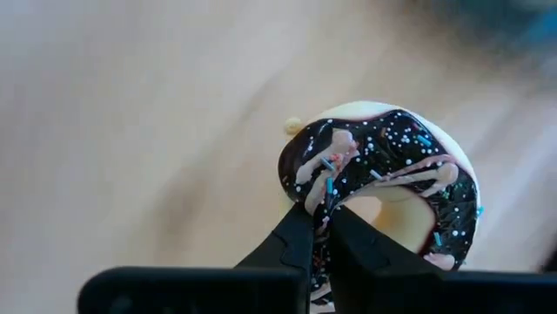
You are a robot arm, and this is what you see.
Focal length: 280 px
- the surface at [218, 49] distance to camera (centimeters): 19.3
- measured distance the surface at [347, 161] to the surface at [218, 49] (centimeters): 14.1
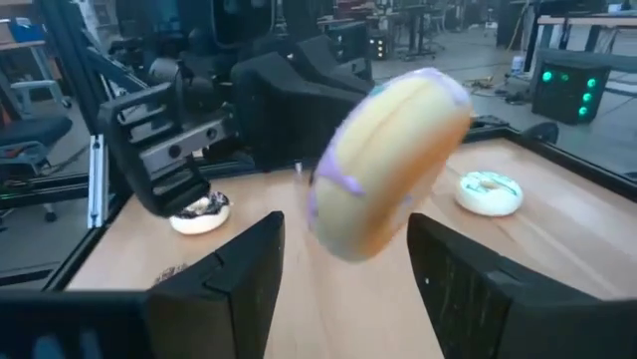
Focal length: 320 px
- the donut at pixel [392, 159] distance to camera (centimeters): 9.2
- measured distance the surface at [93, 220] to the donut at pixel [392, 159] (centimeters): 54.5
